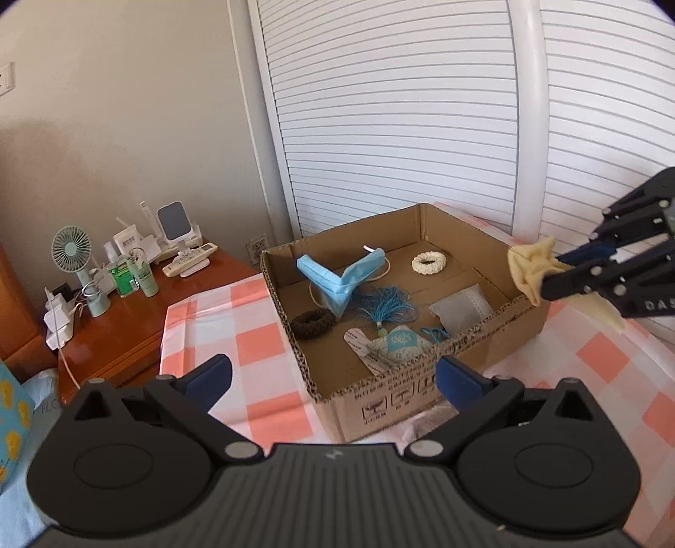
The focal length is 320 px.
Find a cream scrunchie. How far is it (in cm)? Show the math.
Position in the image: (432, 261)
Endpoints: (411, 263), (446, 263)
Span in the image = 446 − 411 = 35 px
Physical span ≈ 4.6 cm
Depth = focal length × physical span / span in the image = 320 × 4.6 / 35 = 42.1 cm
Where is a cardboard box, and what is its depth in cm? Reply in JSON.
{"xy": [355, 402], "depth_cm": 20.6}
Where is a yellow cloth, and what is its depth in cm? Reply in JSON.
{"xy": [530, 263], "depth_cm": 18.8}
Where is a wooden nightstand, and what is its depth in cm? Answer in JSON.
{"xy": [116, 347], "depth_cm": 47.4}
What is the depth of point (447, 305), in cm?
31.6
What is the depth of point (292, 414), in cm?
27.5
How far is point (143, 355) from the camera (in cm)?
46.5
